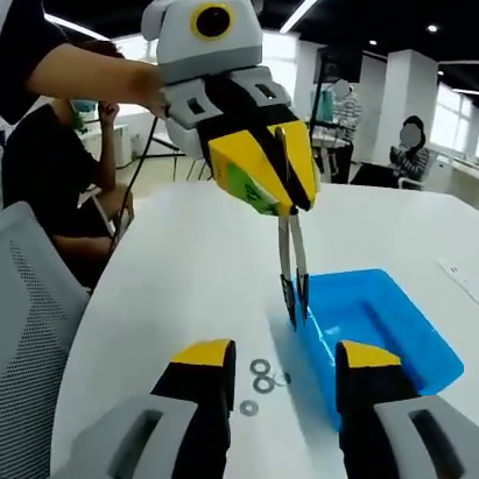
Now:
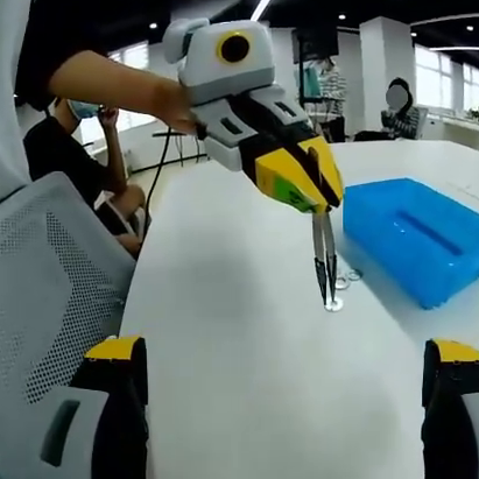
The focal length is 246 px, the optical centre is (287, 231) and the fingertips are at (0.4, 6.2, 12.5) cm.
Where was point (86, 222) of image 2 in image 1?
[42, 256]
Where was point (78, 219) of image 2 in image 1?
[35, 253]
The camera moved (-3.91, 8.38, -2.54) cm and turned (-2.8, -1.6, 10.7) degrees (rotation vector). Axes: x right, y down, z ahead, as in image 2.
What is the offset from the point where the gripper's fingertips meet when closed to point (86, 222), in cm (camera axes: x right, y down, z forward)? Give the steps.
Same point in image 1: (42, 256)
Lens distortion: too large to triangulate
Depth by eye: about 21.5 cm
Right of the camera: about -23.3 cm
Down from the camera: about -1.2 cm
From the fingertips = (right, down, depth) - fingertips = (-23.3, -1.2, 21.5) - (0.4, 6.2, 12.5) = (-23.7, -7.4, 9.0) cm
Would the fingertips close on that exact spot? no
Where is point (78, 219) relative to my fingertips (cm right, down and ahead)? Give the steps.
Same point in image 1: (35, 253)
Lens distortion: too large to triangulate
Depth by eye: about 20.5 cm
Right of the camera: about -23.8 cm
Down from the camera: about -1.4 cm
From the fingertips = (right, down, depth) - fingertips = (-23.8, -1.4, 20.5) - (0.4, 6.2, 12.5) = (-24.2, -7.6, 8.0) cm
Would the fingertips close on that exact spot? no
